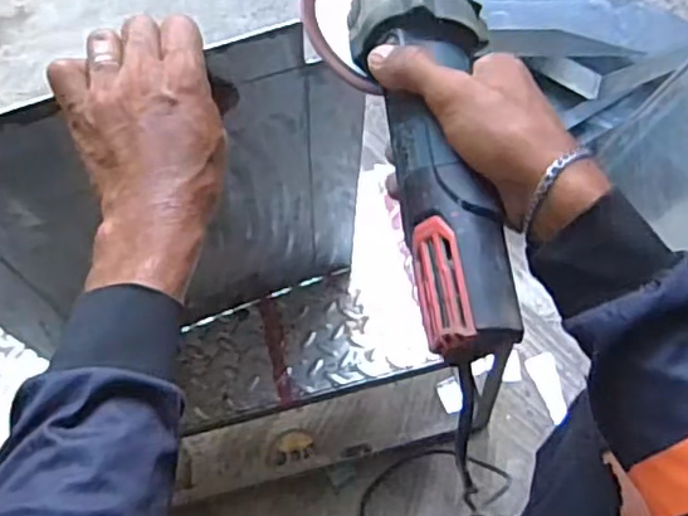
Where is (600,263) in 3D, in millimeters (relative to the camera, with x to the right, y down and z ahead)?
(125, 3, 350)

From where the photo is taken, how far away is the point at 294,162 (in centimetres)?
65.0

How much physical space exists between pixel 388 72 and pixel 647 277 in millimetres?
175

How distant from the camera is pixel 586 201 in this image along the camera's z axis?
1.149ft

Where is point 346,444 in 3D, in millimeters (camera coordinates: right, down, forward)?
(5, 286, 1141)

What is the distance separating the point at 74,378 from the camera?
0.354 meters

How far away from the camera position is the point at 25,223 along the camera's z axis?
0.563 metres

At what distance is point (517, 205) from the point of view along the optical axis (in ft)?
1.250

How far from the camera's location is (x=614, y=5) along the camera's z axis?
60.56 inches

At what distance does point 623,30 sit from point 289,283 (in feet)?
3.018

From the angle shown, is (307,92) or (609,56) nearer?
(307,92)

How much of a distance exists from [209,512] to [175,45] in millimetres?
838

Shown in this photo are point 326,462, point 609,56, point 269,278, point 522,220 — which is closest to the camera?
point 522,220

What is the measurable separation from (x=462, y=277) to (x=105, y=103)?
22.8 centimetres

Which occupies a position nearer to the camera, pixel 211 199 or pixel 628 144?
pixel 211 199

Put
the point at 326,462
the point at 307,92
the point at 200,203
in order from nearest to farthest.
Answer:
1. the point at 200,203
2. the point at 307,92
3. the point at 326,462

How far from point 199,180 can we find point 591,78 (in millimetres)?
1054

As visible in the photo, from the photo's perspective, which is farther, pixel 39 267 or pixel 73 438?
pixel 39 267

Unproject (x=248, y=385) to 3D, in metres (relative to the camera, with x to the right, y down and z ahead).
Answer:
(-0.111, 0.149, 0.874)

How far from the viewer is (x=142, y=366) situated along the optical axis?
374 millimetres

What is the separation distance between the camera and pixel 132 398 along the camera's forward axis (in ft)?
1.203

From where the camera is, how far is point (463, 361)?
1.259 feet

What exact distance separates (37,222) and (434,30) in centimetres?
33.6
